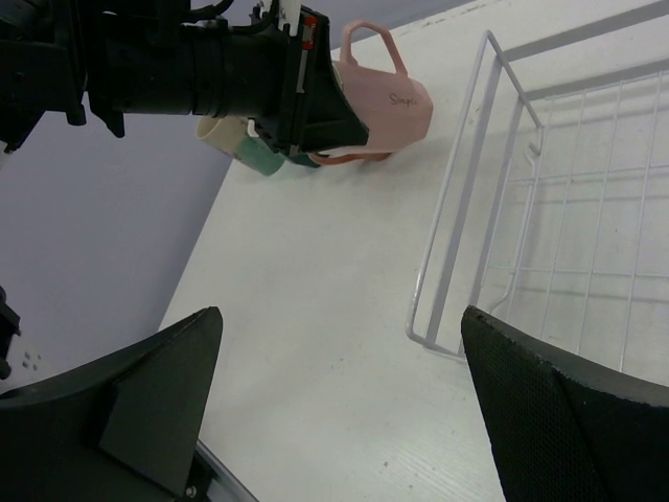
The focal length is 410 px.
Question: what is distance of pixel (x=428, y=104) to the camera
a. 223mm
b. 402mm
Answer: b

Question: Between pixel (x=367, y=78) and pixel (x=89, y=199), which is further from where the shot was taken?
a. pixel (x=89, y=199)
b. pixel (x=367, y=78)
Answer: a

Question: What's the range from the camera to pixel (x=314, y=314)?
a. 534mm
b. 274mm
Answer: a

Question: Pixel (x=523, y=363) or pixel (x=318, y=469): which one is nearer the camera?
a. pixel (x=523, y=363)
b. pixel (x=318, y=469)
Answer: a

Question: Tell me if pixel (x=530, y=205) is nearer to the camera than 200mm.
a. No
b. Yes
Answer: a

Question: Between pixel (x=530, y=205) and pixel (x=89, y=199), what's the distance?
a. 1363mm
b. 385mm
c. 725mm
Answer: c

